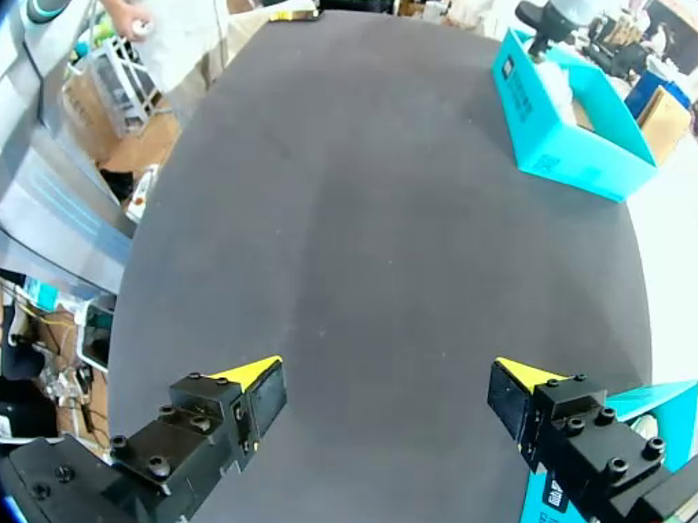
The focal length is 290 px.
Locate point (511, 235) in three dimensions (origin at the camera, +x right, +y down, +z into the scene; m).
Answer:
(0.248, -0.040, 0.392)

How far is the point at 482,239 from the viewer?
1.277ft

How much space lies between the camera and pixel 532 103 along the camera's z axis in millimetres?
376

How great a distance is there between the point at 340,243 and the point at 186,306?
236mm

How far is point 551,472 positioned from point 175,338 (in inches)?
16.51

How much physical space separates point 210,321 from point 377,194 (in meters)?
0.294

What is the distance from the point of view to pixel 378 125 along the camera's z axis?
18.16 inches

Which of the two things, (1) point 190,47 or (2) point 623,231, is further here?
(1) point 190,47

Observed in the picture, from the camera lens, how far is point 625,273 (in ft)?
1.206

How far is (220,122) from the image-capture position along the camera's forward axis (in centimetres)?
46.9

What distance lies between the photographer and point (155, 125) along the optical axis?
1467 millimetres

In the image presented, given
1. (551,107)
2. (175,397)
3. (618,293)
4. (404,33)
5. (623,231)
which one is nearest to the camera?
(175,397)

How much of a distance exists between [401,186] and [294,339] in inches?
10.44

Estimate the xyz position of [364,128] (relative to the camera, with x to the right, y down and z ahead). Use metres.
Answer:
(0.022, -0.228, 0.458)

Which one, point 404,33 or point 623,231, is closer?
point 623,231

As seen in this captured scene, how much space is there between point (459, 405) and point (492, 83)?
676mm

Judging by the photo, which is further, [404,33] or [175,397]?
[404,33]

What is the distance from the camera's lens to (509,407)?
0.086 m

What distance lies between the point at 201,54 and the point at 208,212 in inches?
29.87

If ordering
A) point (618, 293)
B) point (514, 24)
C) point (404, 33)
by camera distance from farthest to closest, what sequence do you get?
1. point (514, 24)
2. point (404, 33)
3. point (618, 293)

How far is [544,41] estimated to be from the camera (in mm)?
357

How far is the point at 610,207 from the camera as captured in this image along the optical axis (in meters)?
0.417

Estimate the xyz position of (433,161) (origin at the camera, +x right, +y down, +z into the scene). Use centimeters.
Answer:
(13.4, -16.4, 43.6)
